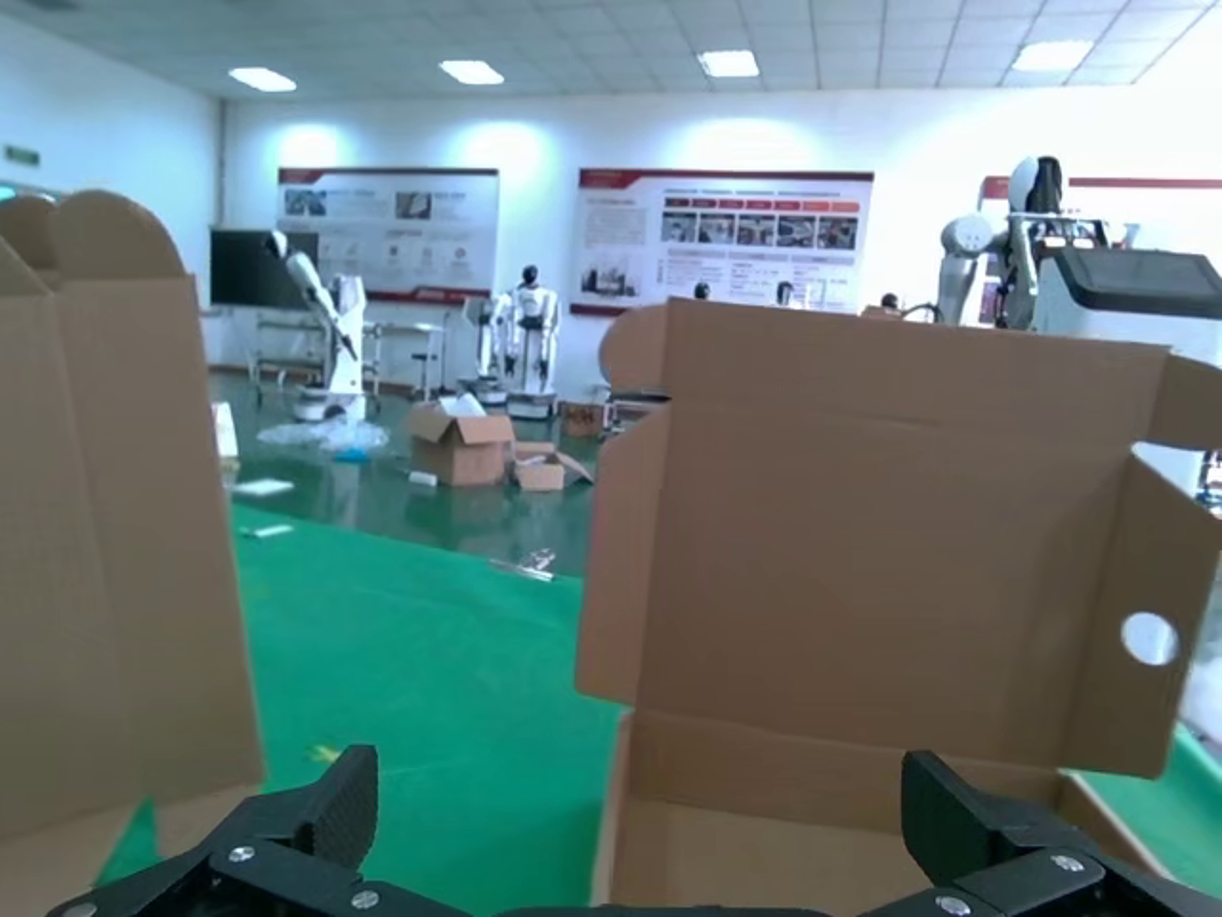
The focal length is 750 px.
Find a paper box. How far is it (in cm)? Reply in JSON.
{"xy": [125, 677], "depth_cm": 30.2}
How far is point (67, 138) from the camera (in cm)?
500.1
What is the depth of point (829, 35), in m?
4.22
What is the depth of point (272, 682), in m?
0.48
